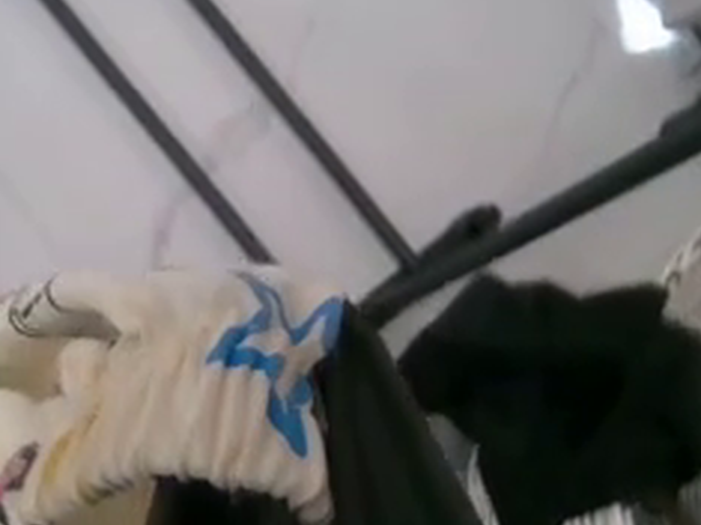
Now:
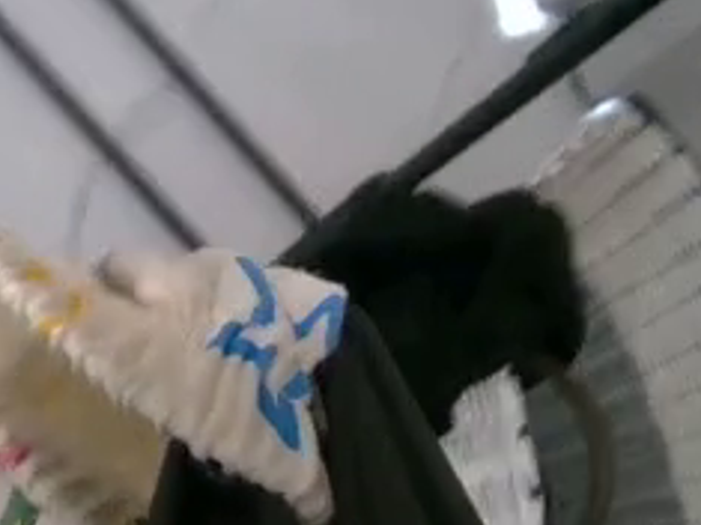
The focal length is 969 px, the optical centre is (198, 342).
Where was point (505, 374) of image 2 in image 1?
[618, 507]
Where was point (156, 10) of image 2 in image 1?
[250, 21]
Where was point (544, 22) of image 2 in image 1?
[671, 42]
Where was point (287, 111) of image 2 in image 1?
[384, 134]
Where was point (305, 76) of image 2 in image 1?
[405, 95]
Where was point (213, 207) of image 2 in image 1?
[299, 237]
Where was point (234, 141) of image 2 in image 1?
[325, 166]
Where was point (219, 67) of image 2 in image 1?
[313, 84]
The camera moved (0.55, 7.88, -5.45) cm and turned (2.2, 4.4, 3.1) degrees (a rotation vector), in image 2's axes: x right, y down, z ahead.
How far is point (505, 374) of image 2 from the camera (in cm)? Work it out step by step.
Match in image 1: (618, 507)
Lens distortion: small
With the camera's turn undone = (618, 507) rotated by (-2.2, -4.4, -3.1) degrees = (544, 519)
Shift in y = 519 - 374 = 145 px
Pixels from centre = 519 - 342 = 177 px
Depth = (focal length × move down - pixels from centre × move ahead) / shift = (969 × 7.88 - 177 × (-5.45)) / 145 = (7635.72 - (-964.65)) / 145 = 8600.37 / 145 = 59.3 cm
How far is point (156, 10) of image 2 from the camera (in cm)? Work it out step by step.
Match in image 1: (250, 21)
Lens distortion: small
With the camera's turn undone = (250, 21) rotated by (-2.2, -4.4, -3.1) degrees = (159, 62)
Shift in y = 62 - 10 = 52 px
Pixels from centre = 62 - 342 = -280 px
Depth = (focal length × move down - pixels from centre × move ahead) / shift = (969 × 7.88 - (-280) × (-5.45)) / 52 = (7635.72 - 1526) / 52 = 6109.72 / 52 = 117.5 cm
